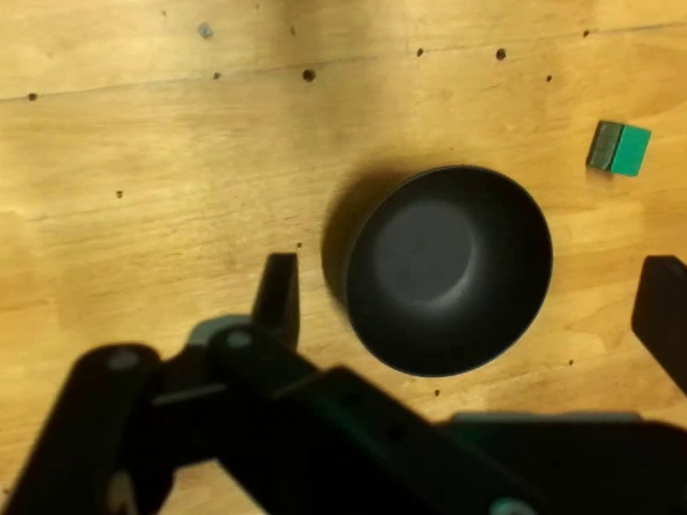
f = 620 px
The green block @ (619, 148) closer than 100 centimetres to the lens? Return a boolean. true
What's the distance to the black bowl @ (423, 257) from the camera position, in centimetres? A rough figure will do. 52 centimetres.
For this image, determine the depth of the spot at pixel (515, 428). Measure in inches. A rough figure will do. Roughly 4 inches from the viewpoint.
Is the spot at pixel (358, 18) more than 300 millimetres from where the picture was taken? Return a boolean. true
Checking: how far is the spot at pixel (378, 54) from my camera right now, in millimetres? It's roughly 476 millimetres from the lens.
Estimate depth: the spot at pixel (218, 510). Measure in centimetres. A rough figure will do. 54 centimetres, roughly.
